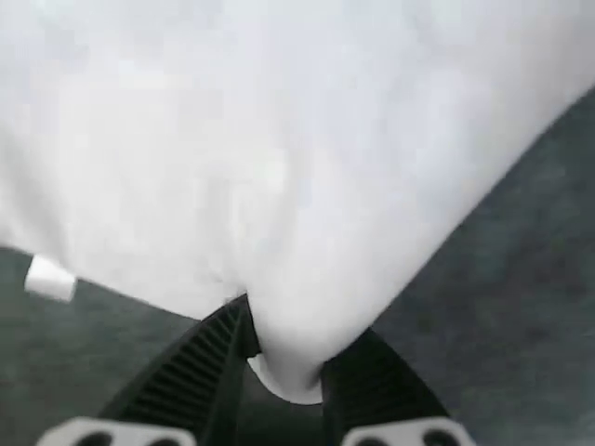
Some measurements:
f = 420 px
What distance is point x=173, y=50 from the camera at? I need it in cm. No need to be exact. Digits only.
13
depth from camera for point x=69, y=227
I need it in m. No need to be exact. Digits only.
0.16
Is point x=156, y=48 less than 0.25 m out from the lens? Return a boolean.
True
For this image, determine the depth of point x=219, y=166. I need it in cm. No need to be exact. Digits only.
14
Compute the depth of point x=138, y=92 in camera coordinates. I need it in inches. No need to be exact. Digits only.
5
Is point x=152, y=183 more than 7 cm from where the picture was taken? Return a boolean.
True
